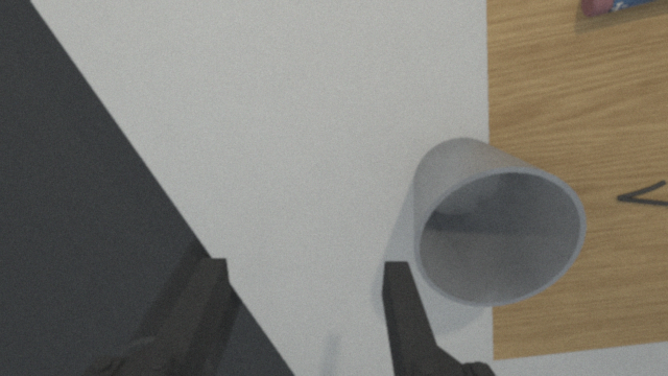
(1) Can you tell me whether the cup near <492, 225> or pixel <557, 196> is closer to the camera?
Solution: pixel <557, 196>
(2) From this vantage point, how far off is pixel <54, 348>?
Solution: ~128.0 cm
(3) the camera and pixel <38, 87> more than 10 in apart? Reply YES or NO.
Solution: YES
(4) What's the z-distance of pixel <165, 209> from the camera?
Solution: ~102.8 cm
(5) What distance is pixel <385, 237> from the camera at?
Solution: ~30.3 cm
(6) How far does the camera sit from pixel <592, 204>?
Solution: ~28.5 cm
